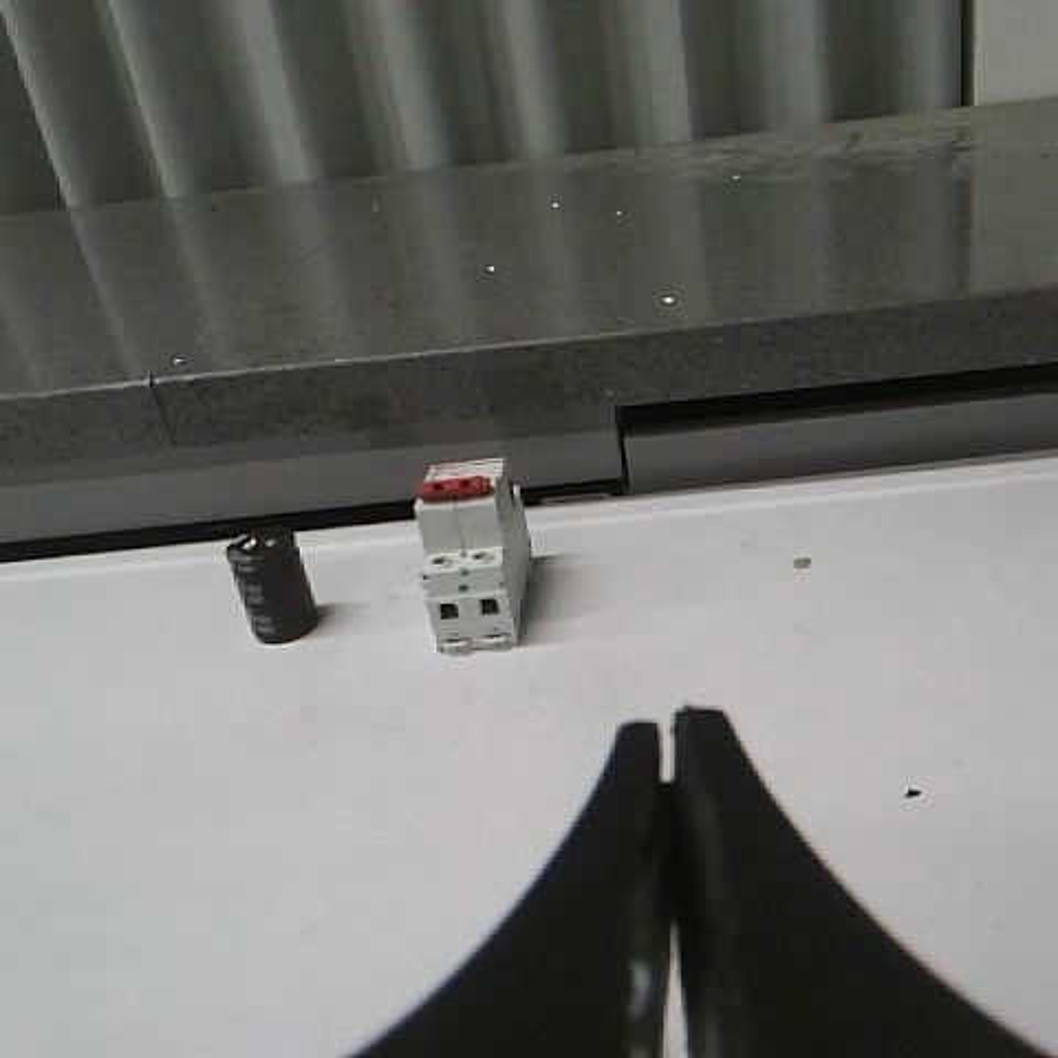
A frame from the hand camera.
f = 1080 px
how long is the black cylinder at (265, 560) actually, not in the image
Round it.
5 cm.

